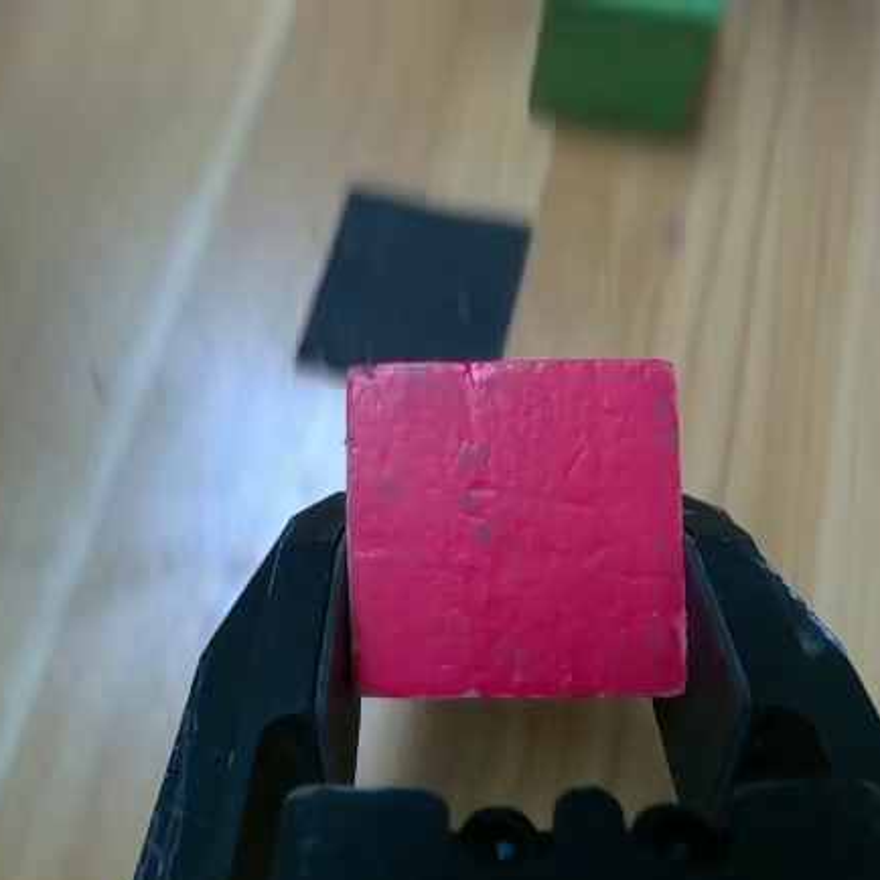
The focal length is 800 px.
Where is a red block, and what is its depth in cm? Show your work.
Pixel: (516, 532)
Edges: (512, 362), (518, 698)
Size in the image = √((518 − 512)² + (698 − 362)²) = 336 px
Physical size ≈ 4.2 cm
Depth = focal length × physical size / size in the image = 800 × 4.2 / 336 = 10.0 cm
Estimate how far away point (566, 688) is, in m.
0.10
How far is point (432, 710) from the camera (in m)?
0.16
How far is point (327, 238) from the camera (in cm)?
19.6
